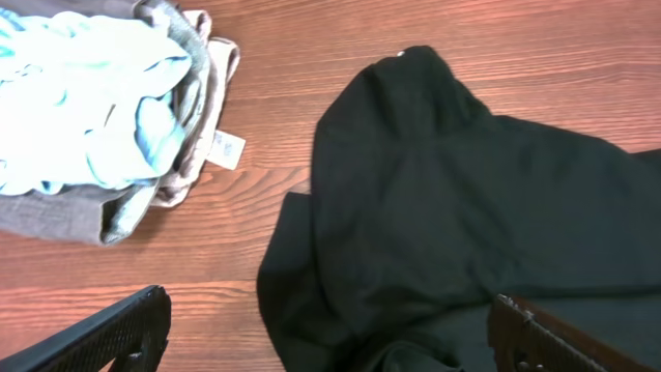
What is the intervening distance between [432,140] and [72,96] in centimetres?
35.7

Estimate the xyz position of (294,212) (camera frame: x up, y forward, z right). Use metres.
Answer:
(-0.029, 0.369, -0.039)

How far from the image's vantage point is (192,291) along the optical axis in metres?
0.362

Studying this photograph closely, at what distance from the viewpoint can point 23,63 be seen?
29.4 centimetres

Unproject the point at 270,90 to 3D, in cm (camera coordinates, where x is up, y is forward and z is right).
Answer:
(11.6, 40.8, -7.2)

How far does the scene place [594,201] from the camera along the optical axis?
1.177 ft

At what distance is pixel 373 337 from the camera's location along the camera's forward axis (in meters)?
0.322

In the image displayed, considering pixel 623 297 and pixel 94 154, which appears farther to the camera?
pixel 623 297

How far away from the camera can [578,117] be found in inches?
15.00

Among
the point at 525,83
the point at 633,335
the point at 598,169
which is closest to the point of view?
the point at 633,335

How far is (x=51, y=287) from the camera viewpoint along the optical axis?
1.216 feet

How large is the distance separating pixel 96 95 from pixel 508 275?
418 mm

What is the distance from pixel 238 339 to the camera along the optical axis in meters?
0.349

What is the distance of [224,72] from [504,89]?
326 mm

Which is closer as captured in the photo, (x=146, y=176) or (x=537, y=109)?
(x=146, y=176)

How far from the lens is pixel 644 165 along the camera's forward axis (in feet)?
1.186

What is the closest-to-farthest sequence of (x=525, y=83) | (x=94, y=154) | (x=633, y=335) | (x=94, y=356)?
(x=94, y=356) → (x=94, y=154) → (x=633, y=335) → (x=525, y=83)

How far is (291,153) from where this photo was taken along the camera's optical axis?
390 millimetres

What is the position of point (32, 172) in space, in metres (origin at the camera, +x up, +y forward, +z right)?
(0.012, 0.288, -0.257)

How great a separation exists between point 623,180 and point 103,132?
513 millimetres

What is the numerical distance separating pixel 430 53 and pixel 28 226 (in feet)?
1.457

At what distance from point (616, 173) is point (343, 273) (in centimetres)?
31.5
